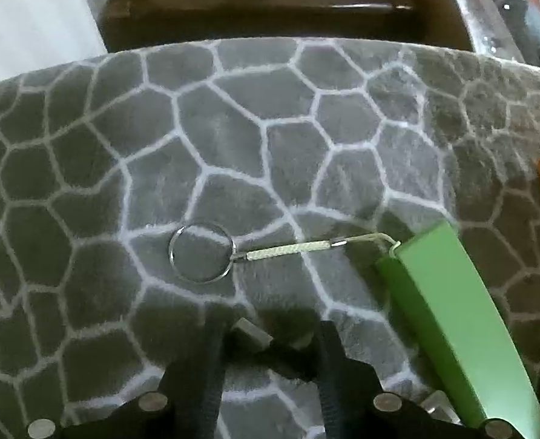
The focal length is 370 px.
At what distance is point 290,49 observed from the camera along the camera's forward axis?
0.521 feet

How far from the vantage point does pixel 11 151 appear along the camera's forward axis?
0.456 feet

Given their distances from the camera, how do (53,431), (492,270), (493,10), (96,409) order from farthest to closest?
(493,10), (492,270), (96,409), (53,431)

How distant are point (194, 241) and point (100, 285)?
0.04 m

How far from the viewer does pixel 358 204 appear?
139 mm

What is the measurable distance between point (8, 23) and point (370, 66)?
0.934ft

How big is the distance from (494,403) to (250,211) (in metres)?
0.11

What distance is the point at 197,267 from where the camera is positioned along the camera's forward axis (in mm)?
130

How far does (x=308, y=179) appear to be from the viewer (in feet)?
0.46

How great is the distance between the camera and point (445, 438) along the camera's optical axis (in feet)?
0.20

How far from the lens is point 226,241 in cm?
13.3

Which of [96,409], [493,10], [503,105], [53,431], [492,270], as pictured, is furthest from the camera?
[493,10]

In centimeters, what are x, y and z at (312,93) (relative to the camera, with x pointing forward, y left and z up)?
(15.2, -1.8, 5.4)

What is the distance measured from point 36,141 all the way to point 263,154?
0.333 ft

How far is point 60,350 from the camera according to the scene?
118mm

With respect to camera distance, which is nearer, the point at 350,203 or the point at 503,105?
the point at 350,203

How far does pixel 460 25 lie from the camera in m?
0.37

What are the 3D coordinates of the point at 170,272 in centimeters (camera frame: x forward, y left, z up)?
(12.9, 3.5, -1.8)

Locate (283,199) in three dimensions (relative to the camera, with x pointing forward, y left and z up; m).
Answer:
(0.138, -0.005, 0.007)

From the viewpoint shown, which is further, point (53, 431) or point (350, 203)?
point (350, 203)

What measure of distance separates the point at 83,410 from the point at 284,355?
0.255 ft

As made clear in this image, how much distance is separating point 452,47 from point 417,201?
1.211 ft
